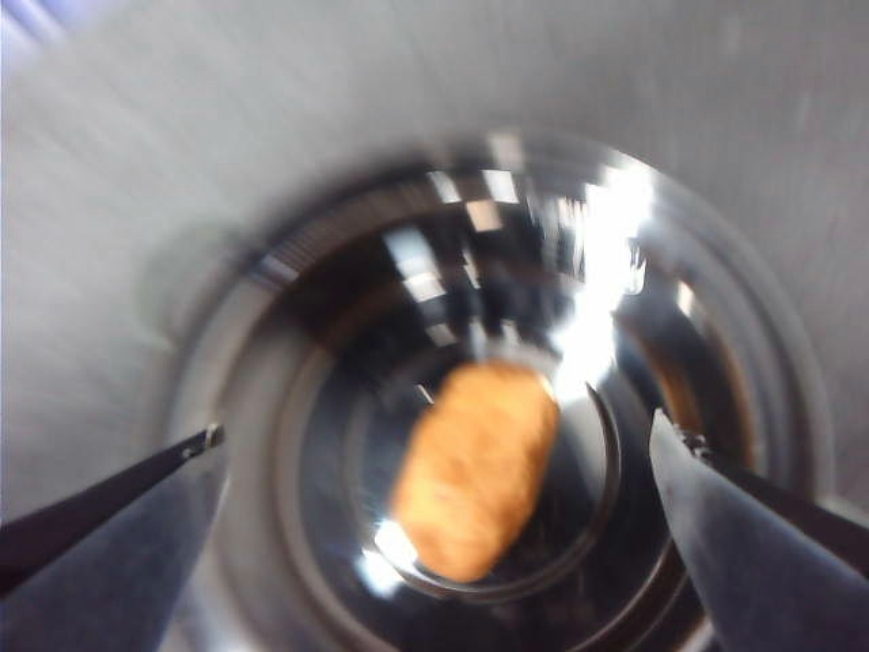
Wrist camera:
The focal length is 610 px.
I'm the arm. In my wrist camera, how far is the orange-brown potato above or below where I'm pointing? Use cm. Number only. Positive means down.
=> 7.1
How far must the end effector move forward until its tips are level with the orange-brown potato? Use cm. Number only.
=> 8.0
Tell me the sideways offset of the orange-brown potato relative to the end effector. Use cm. Number only. Count left as positive.
=> -0.8
